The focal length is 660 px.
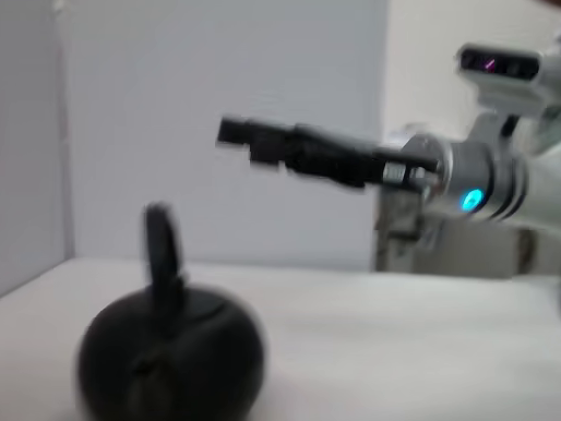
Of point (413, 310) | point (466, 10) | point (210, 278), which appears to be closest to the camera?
point (413, 310)

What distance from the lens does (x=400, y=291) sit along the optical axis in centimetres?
74.9

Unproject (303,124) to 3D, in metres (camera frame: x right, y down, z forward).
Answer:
(0.028, -0.102, 0.792)

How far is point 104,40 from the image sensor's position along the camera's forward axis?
0.807 metres

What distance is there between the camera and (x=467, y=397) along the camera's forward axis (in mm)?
514

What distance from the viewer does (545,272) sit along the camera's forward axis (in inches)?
103.00

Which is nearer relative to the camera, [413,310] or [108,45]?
[413,310]

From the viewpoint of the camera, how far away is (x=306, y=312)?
687mm

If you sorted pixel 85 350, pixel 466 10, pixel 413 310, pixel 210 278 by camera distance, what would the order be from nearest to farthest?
pixel 85 350 < pixel 413 310 < pixel 210 278 < pixel 466 10

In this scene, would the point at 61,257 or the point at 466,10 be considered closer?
the point at 61,257

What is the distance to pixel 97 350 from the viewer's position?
40.2 cm

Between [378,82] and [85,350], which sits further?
[378,82]

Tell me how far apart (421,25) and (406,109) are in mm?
316

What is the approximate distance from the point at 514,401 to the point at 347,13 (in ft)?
1.489

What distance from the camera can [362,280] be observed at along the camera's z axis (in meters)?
0.784

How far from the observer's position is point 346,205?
31.93 inches

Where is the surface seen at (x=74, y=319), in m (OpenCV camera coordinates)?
(-0.207, 0.110, 0.672)

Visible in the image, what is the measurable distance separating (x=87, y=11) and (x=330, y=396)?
54.8 cm

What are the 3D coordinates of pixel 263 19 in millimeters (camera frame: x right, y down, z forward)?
(-20, -221, 770)

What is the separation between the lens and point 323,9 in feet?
2.484

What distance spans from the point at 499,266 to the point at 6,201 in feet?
7.130

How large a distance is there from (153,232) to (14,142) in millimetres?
384

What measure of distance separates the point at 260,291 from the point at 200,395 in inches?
13.59
